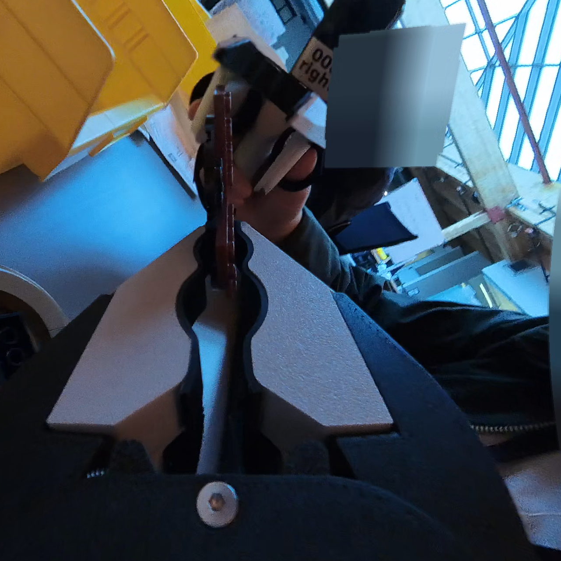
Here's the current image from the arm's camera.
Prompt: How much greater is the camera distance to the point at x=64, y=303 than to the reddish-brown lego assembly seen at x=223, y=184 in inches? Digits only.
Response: 2.6

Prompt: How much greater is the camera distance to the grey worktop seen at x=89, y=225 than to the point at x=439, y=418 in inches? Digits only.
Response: 5.8

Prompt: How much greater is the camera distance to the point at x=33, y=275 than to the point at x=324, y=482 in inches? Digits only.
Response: 4.3

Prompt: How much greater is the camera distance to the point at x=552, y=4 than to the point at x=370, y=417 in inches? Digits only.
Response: 206.3

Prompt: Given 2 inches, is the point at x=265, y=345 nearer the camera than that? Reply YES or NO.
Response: NO

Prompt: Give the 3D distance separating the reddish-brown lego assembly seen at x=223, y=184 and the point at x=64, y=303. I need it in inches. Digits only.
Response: 5.0

